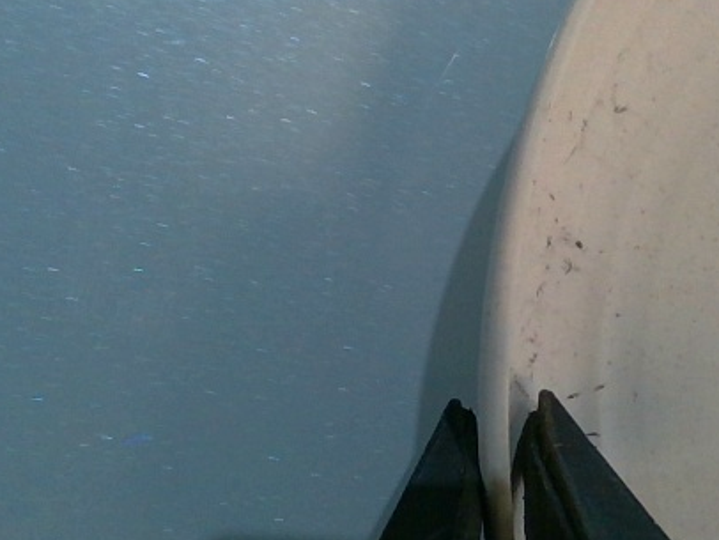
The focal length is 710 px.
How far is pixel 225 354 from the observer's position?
0.369 feet

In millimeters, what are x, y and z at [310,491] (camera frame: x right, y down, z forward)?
(-8, 35, 114)

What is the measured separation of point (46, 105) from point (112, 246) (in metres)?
0.023

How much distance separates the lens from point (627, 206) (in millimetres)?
108

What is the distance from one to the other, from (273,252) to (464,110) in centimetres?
3.9

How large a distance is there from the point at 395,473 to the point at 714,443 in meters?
0.052

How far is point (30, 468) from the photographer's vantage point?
0.109 metres

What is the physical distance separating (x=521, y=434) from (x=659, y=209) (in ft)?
0.152

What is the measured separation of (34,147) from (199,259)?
2.9cm

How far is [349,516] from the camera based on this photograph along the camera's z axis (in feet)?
0.376

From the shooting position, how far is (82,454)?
110 millimetres

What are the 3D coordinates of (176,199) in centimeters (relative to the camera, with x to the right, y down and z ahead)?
(-2.8, -1.1, 11.2)

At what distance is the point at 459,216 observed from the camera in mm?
115

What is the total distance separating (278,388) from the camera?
11.3 cm

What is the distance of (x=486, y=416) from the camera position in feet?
0.302

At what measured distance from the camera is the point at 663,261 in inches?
4.28

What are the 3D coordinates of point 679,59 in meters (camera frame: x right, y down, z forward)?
(0.052, -0.035, 0.111)

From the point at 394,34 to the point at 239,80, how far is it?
0.086ft
